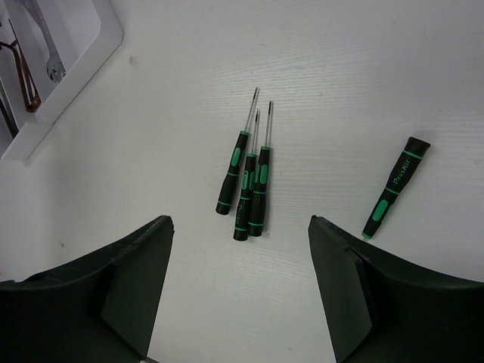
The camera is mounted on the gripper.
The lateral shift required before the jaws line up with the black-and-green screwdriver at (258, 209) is 19 mm to the right.
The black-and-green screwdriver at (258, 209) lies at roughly 319 mm from the camera.
